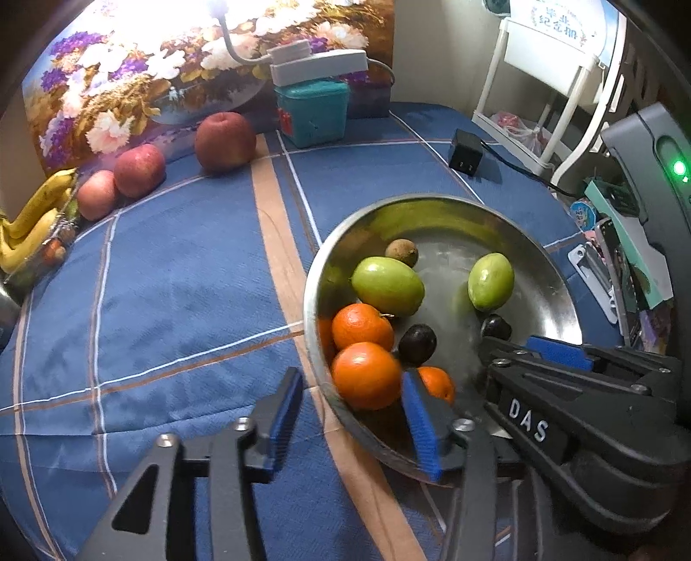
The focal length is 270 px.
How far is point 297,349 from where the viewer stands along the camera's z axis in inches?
7.02

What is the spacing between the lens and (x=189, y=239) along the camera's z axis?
216mm

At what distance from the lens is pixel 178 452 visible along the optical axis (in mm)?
61

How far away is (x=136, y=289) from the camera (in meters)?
0.190

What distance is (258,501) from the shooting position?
0.130 meters

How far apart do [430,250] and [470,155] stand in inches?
6.59

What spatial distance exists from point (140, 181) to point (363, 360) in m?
0.339

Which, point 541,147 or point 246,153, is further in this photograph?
point 541,147

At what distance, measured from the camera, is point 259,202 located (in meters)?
0.239

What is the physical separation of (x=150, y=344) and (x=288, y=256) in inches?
5.47

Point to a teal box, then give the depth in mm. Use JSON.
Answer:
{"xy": [311, 112], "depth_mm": 254}

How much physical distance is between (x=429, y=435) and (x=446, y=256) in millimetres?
186

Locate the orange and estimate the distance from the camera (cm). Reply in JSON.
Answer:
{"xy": [366, 374], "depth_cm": 12.3}

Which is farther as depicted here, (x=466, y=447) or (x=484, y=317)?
(x=484, y=317)

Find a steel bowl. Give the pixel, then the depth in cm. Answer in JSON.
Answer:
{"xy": [556, 276], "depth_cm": 19.2}

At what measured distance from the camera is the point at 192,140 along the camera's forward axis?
0.919 feet

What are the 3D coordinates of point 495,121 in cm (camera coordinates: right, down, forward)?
(32.4, -40.5, 42.0)

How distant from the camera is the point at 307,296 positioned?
165mm

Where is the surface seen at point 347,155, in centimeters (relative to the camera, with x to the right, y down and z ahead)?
(-0.2, -18.3, 29.0)

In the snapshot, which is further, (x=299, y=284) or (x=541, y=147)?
(x=541, y=147)

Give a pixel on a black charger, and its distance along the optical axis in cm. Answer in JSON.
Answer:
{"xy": [465, 152], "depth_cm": 27.1}
